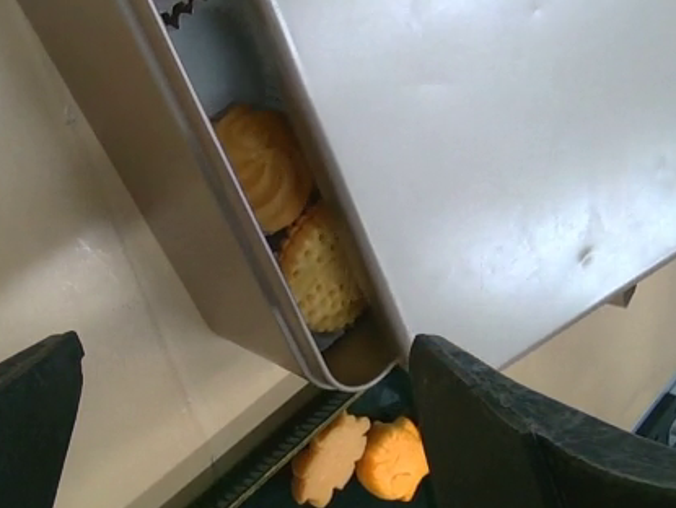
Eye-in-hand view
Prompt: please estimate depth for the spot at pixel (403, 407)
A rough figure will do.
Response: 0.30 m.

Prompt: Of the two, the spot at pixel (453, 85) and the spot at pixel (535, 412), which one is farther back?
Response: The spot at pixel (453, 85).

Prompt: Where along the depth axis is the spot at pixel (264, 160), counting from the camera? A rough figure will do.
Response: 0.19 m.

